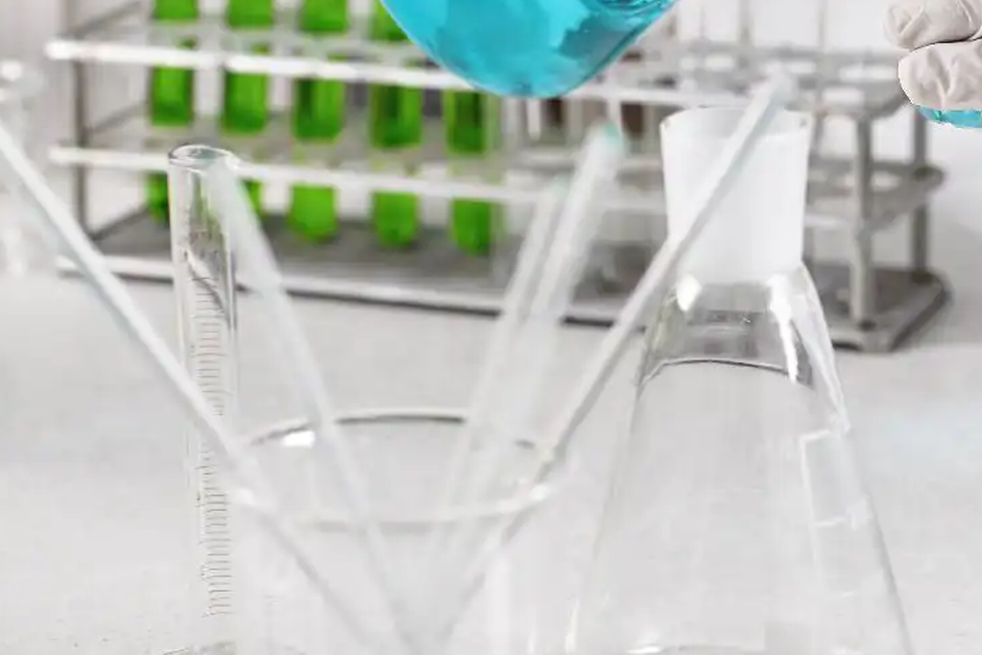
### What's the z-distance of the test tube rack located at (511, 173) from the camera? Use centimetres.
117.8 cm.

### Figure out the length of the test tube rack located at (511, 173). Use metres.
0.323 m.

